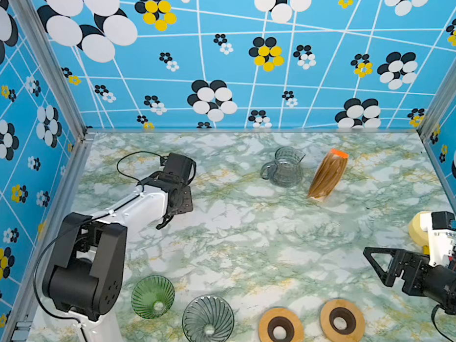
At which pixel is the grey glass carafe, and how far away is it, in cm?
(286, 170), 103.6 cm
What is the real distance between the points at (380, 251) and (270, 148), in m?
0.606
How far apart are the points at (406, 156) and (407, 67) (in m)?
0.279
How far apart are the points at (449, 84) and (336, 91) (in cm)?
32.7
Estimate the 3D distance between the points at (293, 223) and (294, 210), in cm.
4.0
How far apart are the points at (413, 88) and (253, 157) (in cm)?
54.7
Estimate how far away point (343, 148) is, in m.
1.179
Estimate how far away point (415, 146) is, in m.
1.177
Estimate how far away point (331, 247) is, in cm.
95.9
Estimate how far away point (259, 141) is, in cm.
119.9
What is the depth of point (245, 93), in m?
1.163
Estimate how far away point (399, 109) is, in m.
1.205
